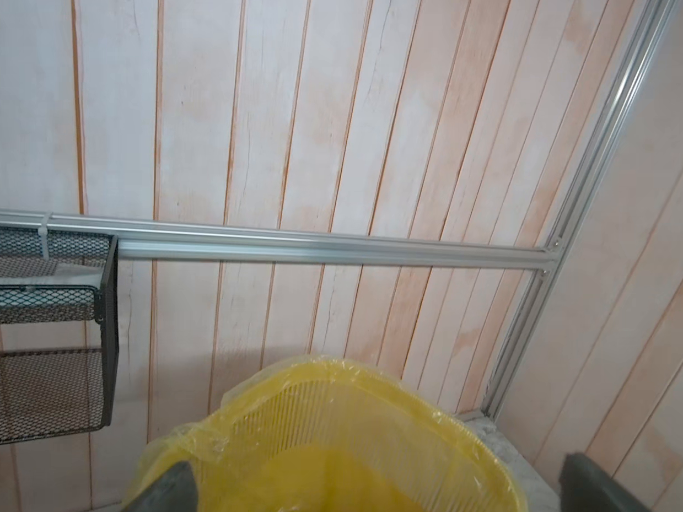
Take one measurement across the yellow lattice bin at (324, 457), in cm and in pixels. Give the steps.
Actual span ≈ 27.8 cm
Edge pixels: (138, 471), (507, 471)
Span in pixels = 507 - 138 = 369 px
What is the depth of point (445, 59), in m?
0.49
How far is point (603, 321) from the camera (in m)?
0.68
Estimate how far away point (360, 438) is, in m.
0.40
